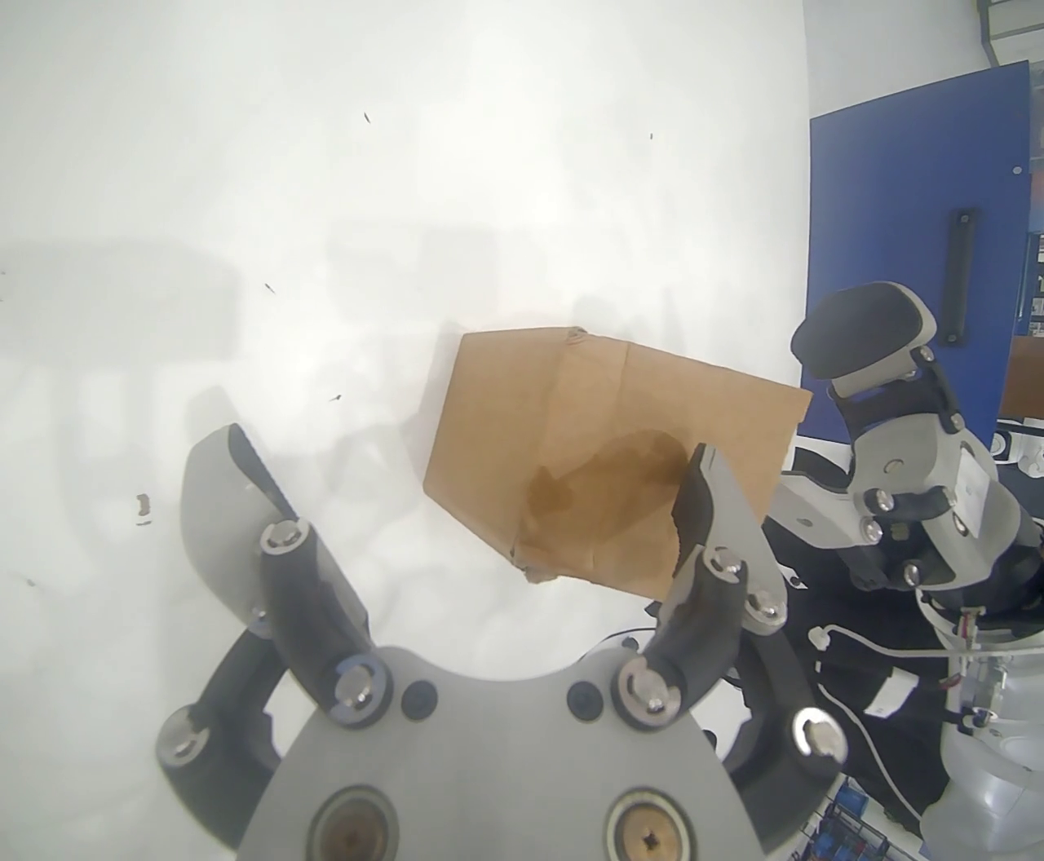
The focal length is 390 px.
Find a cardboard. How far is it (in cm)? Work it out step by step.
Location: (567, 438)
Endpoints: (578, 577), (642, 346)
Span in pixels = √((642 - 578)² + (577 - 346)²) = 240 px
True span ≈ 7.7 cm
Distance = focal length · true span / span in pixels = 390 · 7.7 / 240 = 12.5 cm
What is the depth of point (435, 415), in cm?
18.8
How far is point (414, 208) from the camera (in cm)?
16.6
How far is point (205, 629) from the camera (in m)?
0.15
